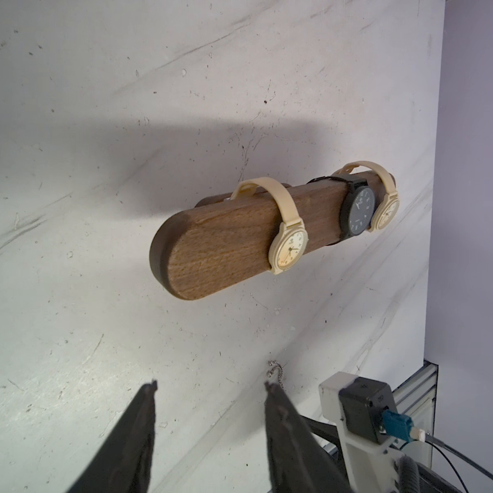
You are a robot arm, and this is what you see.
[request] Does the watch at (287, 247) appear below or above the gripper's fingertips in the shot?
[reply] above
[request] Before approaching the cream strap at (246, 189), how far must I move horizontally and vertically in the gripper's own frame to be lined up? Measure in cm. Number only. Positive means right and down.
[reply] [+2.4, -2.9]
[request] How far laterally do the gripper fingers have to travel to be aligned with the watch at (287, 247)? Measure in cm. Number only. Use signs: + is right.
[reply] +5.0
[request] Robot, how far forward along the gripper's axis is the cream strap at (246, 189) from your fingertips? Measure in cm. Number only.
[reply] 13.8
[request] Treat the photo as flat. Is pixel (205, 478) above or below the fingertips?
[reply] below
